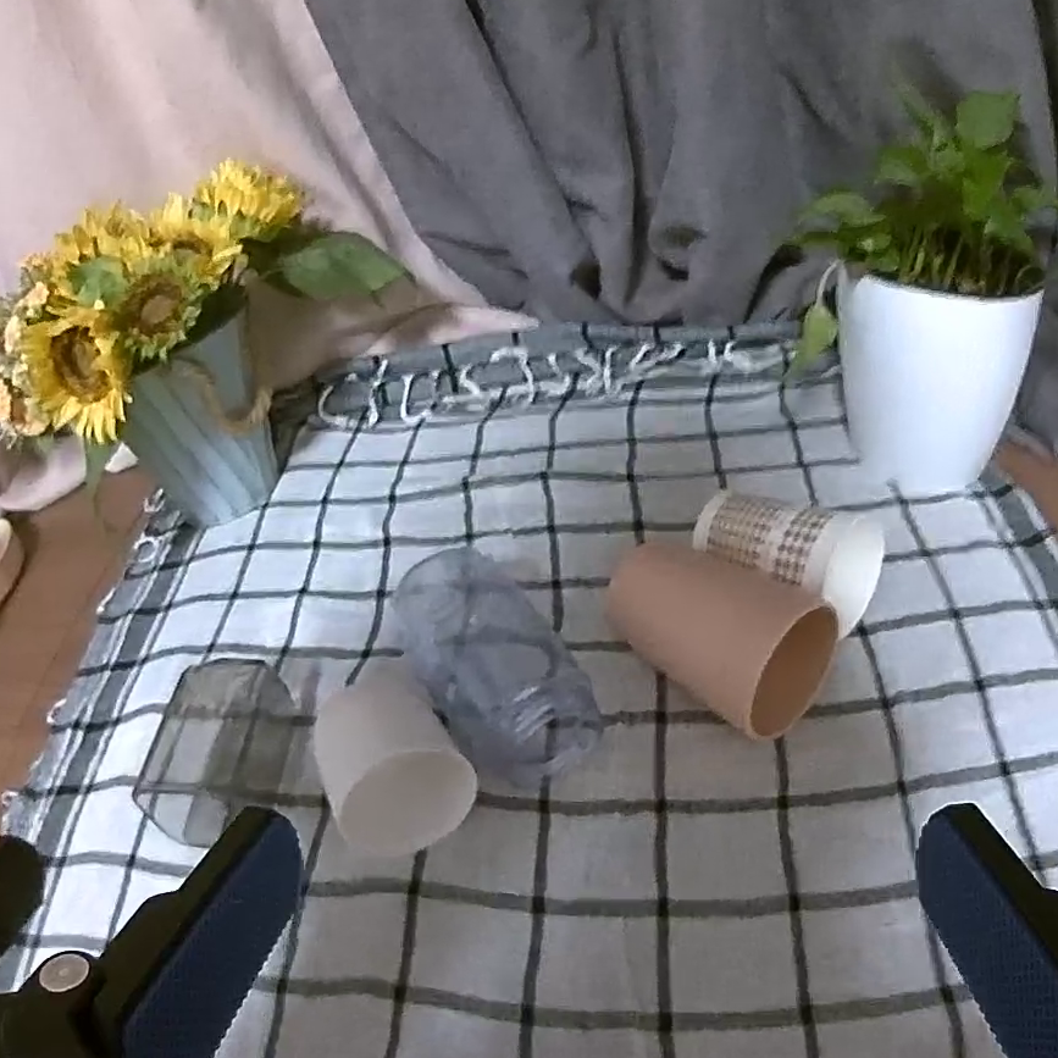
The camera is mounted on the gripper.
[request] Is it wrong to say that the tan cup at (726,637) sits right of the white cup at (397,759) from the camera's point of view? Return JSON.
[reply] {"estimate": "no"}
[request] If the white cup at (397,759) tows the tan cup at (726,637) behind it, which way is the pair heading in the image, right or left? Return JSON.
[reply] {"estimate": "left"}
